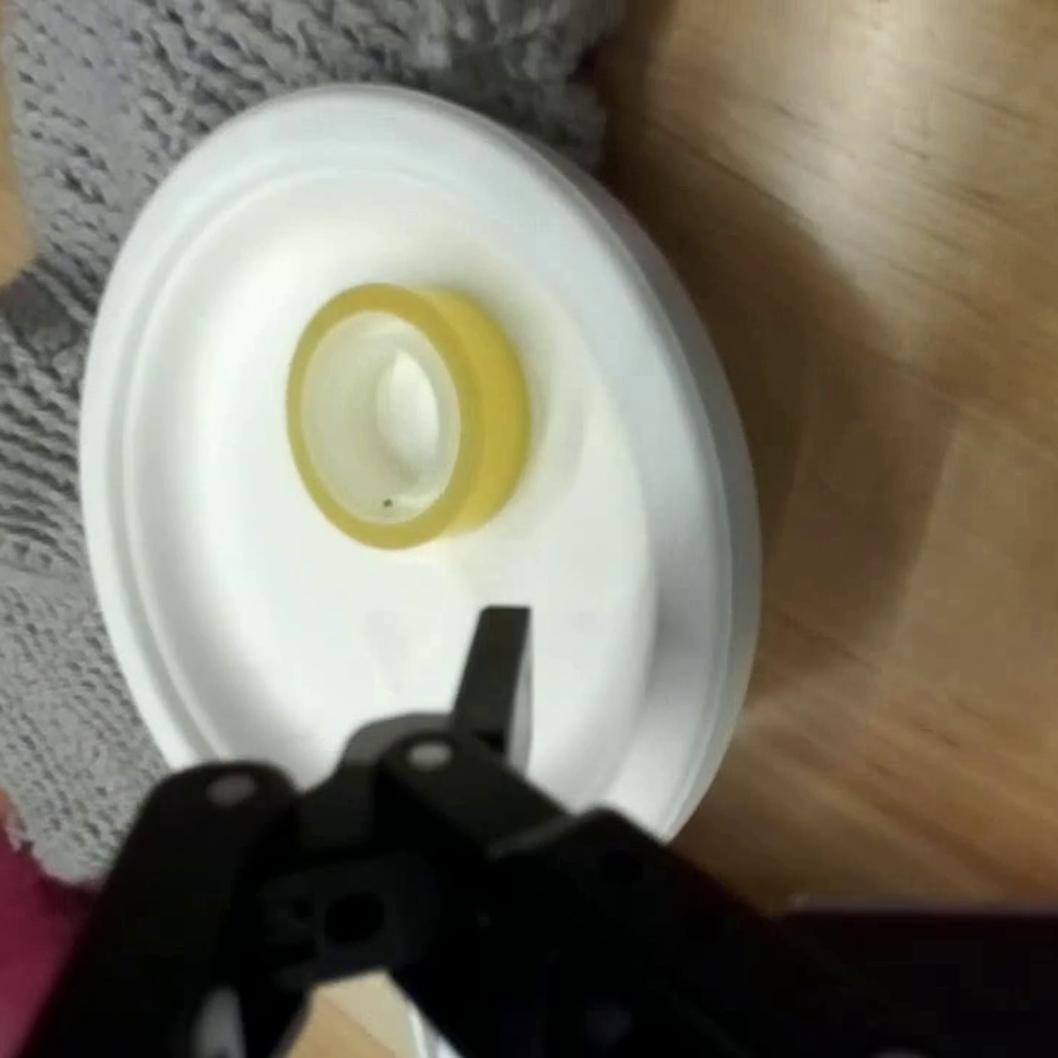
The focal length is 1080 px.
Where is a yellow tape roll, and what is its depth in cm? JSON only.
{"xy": [404, 398], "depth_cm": 18.9}
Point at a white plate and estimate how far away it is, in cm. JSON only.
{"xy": [287, 629], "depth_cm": 22.1}
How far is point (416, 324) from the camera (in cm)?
17.5
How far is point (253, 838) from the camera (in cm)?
9.8
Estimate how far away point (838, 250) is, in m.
0.18
